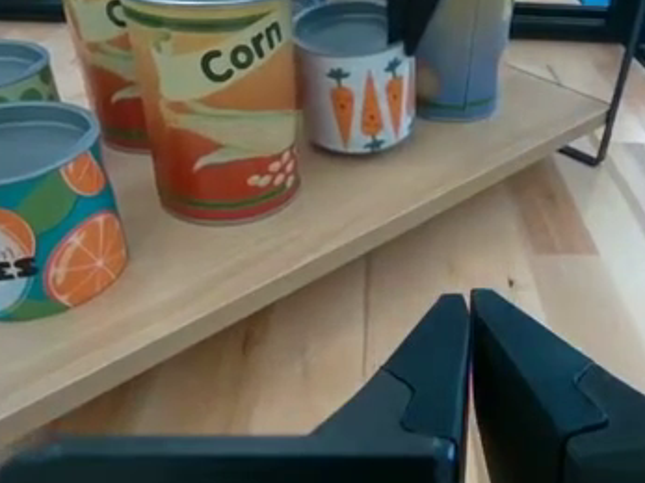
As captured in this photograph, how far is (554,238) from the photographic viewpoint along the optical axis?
0.335m

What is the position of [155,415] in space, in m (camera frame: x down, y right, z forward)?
(0.069, -0.065, 0.254)

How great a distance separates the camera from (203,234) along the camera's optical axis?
0.274 metres

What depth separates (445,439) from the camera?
56 millimetres

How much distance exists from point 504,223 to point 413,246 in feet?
0.198

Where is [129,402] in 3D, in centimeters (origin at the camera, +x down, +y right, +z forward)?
(6.5, -7.7, 26.0)

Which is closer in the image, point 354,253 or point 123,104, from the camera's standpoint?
point 354,253

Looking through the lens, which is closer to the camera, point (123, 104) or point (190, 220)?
point (190, 220)

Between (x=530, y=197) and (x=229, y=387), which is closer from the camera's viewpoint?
(x=229, y=387)

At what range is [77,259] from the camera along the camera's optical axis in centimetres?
23.3

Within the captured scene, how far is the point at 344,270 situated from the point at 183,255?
9.0 centimetres

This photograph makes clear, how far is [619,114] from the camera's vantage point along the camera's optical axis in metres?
0.460

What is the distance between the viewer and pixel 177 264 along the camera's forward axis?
25.8cm

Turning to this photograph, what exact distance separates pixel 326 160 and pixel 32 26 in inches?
17.59

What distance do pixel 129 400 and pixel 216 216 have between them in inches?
3.27

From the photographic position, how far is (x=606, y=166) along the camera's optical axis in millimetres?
398

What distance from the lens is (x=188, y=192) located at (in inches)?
10.69

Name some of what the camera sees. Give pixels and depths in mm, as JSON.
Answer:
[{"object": "small carrot can", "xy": [361, 78], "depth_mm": 292}, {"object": "corn can", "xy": [212, 88], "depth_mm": 240}]
